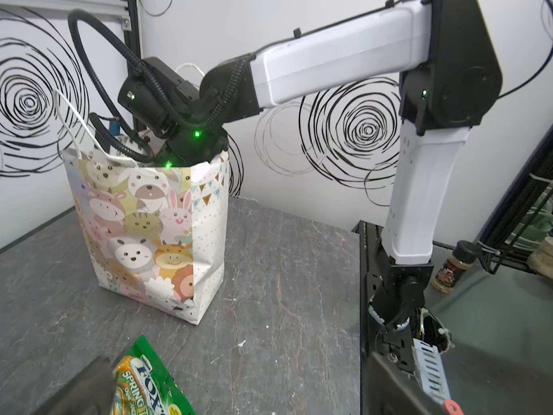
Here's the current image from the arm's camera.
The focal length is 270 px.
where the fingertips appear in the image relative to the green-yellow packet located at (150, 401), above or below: above
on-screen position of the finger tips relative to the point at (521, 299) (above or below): below
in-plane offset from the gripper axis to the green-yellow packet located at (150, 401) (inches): left: 4.3, then down: 9.9
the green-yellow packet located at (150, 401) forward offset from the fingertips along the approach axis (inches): 5.2
